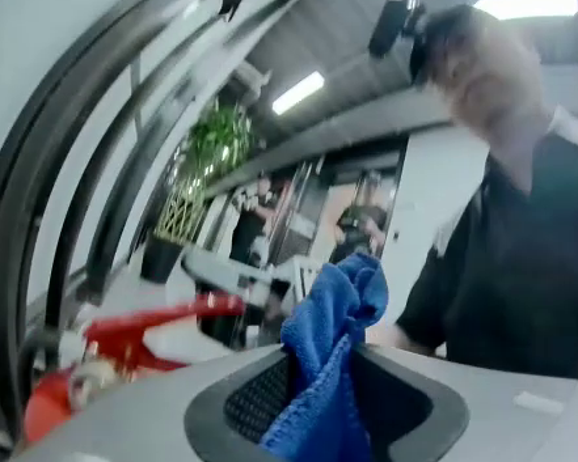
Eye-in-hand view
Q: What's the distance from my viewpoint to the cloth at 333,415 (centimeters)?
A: 7.7 centimeters.
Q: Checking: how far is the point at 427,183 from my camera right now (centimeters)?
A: 226.8 centimeters.
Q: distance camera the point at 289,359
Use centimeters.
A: 9.0 centimeters.
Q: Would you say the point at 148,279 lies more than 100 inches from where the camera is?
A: No.
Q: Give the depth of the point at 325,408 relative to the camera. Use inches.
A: 3.0 inches.
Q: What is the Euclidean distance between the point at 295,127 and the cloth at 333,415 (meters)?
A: 4.624 meters.
